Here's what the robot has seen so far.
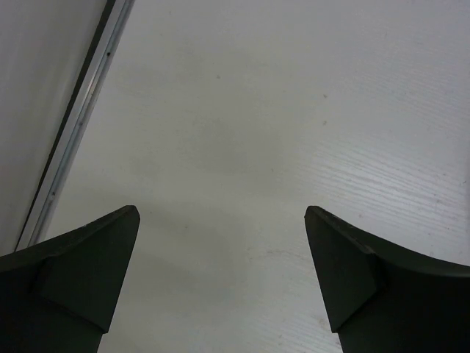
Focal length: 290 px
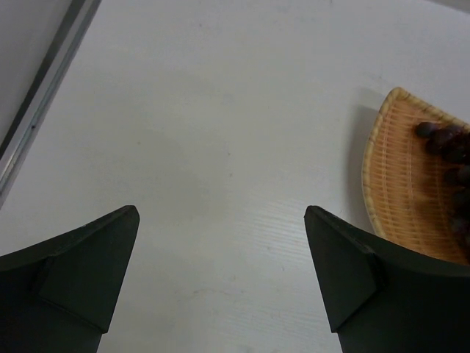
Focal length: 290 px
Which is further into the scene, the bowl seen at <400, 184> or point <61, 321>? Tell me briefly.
The bowl seen at <400, 184> is further.

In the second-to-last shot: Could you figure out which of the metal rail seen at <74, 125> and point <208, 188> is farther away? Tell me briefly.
I think the metal rail seen at <74, 125>.

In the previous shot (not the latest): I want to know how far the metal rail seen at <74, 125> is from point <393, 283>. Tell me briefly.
About 34.0 centimeters.

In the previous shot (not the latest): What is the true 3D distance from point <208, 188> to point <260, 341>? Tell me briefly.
It's about 14.1 centimeters.

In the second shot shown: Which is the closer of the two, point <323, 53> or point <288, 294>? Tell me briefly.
It looks like point <288, 294> is nearer.

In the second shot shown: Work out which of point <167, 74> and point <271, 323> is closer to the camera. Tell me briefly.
Point <271, 323> is closest.

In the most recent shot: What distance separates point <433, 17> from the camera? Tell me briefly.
The camera is 43.3 centimeters from point <433, 17>.

